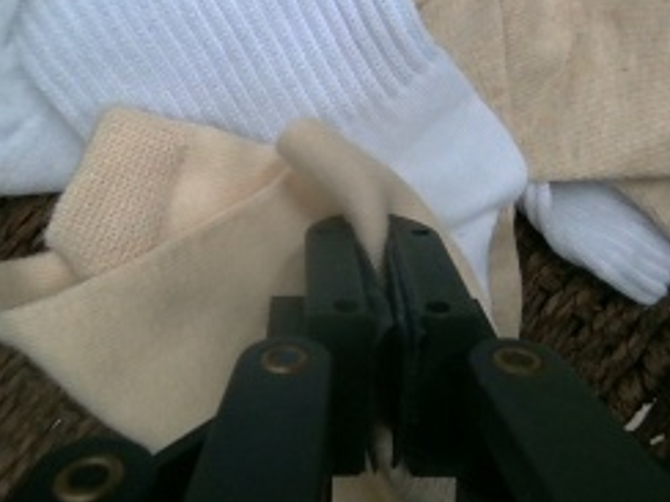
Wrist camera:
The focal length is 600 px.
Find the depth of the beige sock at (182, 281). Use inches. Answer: about 3.8 in
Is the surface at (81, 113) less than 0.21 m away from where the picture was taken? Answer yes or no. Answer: yes
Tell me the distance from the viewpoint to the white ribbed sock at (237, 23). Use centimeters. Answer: about 10.8 cm
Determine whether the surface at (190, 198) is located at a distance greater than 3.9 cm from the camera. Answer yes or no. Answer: yes
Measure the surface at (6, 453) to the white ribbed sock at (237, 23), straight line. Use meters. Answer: about 0.103 m
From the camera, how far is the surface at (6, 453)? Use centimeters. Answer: about 12.7 cm
